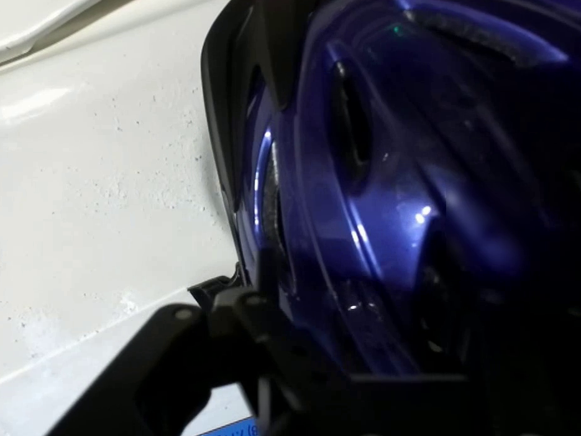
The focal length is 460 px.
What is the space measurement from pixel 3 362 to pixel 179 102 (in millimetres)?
205

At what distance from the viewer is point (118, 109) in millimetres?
236

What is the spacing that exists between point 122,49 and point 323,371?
7.94 inches

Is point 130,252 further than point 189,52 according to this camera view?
Yes

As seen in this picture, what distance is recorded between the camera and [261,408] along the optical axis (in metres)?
0.11

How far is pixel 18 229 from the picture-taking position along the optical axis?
0.25m

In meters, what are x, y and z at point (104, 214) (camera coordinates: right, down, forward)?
(-0.107, -0.002, 0.256)

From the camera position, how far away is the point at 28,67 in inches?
8.86

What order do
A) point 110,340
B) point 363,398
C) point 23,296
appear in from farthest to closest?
point 110,340 > point 23,296 > point 363,398

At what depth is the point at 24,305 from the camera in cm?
27.0

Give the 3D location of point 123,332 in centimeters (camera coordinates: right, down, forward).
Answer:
(-10.9, 7.5, 29.1)

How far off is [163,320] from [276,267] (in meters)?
0.05

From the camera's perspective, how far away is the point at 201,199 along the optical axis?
0.860 ft

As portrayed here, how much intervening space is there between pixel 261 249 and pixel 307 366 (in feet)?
0.24

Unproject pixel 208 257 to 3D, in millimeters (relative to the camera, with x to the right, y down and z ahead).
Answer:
(-51, 24, 278)

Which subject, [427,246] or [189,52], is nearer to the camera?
[427,246]

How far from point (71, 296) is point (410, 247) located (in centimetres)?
21.7

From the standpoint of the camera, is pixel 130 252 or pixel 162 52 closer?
pixel 162 52

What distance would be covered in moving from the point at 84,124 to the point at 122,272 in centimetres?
9.1

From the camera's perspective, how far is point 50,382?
0.976 feet

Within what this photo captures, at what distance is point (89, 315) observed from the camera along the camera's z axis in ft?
0.92

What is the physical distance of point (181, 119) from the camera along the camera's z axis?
9.56 inches

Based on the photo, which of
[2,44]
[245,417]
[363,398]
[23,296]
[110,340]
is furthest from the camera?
[245,417]
